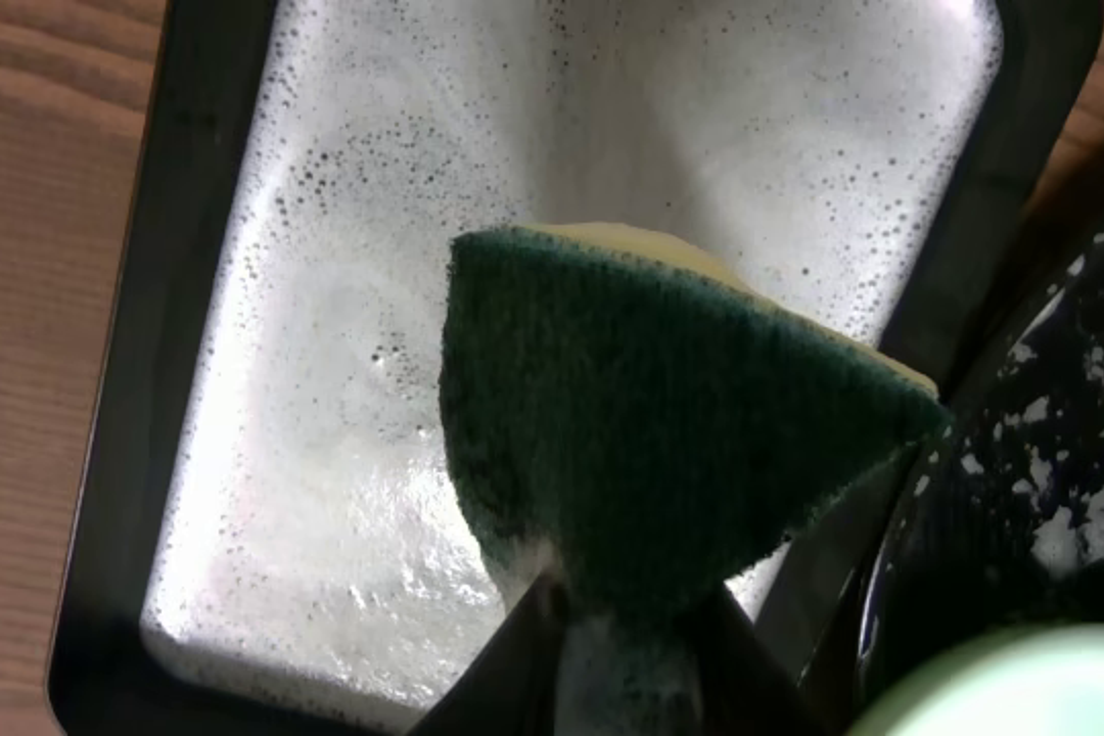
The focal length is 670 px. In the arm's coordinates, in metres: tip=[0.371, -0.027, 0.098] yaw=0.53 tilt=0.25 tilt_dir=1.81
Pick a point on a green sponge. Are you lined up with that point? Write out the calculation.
Green sponge: pixel (667, 418)
Where the gripper would land: (622, 605)
Offset right in the image ≈ 0.005 m
Offset up in the image ≈ 0.030 m
Image right, in the arm's axes = (cos(yaw), sin(yaw)) = (cos(0.53), sin(0.53)) = (0.863, 0.506)
Image up, in the arm's axes = (-sin(yaw), cos(yaw)) = (-0.506, 0.863)
Move = offset right × image right + offset up × image up = 0.005 × (0.863, 0.506) + 0.030 × (-0.506, 0.863) = (-0.011, 0.028) m
Target = tip + move = (0.371, -0.027) + (-0.011, 0.028) = (0.360, 0.001) m
Distance to move = √((-0.011)² + 0.028²) = 0.030 m
Lined up (within 0.02 m)? 0.030 ≥ 0.02, so no
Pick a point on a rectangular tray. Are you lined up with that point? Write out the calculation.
Rectangular tray: pixel (730, 123)
Where the gripper would land: (622, 605)
Offset right in the image ≈ 0.034 m
Offset up in the image ≈ 0.080 m
Image right, in the arm's axes = (cos(yaw), sin(yaw)) = (cos(0.53), sin(0.53)) = (0.863, 0.506)
Image up, in the arm's axes = (-sin(yaw), cos(yaw)) = (-0.506, 0.863)
Move = offset right × image right + offset up × image up = 0.034 × (0.863, 0.506) + 0.080 × (-0.506, 0.863) = (-0.011, 0.086) m
Target = tip + move = (0.371, -0.027) + (-0.011, 0.086) = (0.360, 0.059) m
Distance to move = √((-0.011)² + 0.086²) = 0.087 m
Lined up (within 0.02 m)? 0.087 ≥ 0.02, so no
